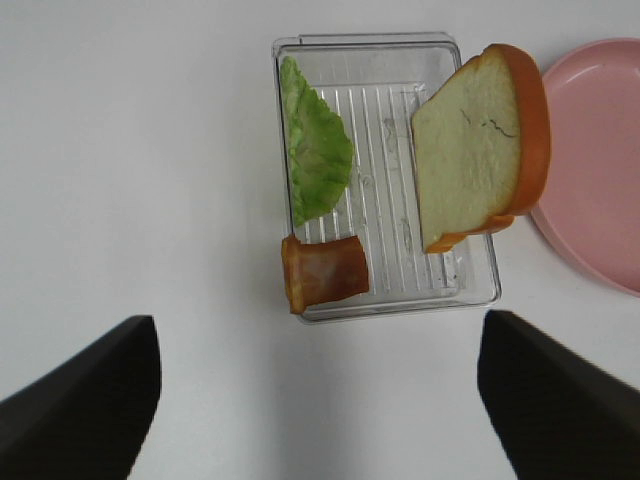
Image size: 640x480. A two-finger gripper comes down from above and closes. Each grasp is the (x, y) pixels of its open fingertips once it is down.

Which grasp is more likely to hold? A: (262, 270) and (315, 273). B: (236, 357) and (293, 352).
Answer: A

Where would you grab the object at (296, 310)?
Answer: [[262, 282], [317, 275]]

